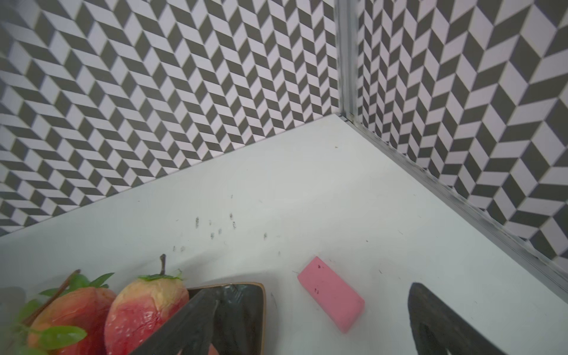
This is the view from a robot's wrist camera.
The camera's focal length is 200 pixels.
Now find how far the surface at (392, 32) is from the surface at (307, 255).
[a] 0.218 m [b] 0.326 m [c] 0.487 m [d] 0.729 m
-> b
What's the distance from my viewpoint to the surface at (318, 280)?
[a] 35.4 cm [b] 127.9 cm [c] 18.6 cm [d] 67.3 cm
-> c
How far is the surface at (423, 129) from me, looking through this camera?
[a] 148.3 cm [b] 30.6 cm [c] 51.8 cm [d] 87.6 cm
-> b
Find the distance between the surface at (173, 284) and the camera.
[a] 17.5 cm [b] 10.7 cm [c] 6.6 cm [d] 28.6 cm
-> a
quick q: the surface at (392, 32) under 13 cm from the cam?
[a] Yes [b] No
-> b
